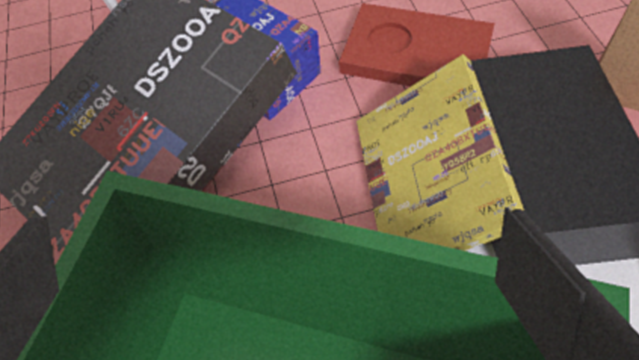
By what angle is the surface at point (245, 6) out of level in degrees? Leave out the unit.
0
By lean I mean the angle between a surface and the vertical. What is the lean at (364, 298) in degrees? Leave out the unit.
0
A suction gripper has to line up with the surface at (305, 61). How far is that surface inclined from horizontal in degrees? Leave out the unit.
90
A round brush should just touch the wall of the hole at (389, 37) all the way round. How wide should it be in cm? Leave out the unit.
3.1
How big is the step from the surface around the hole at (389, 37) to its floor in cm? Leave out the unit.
0.5
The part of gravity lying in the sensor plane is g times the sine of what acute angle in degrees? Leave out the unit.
32
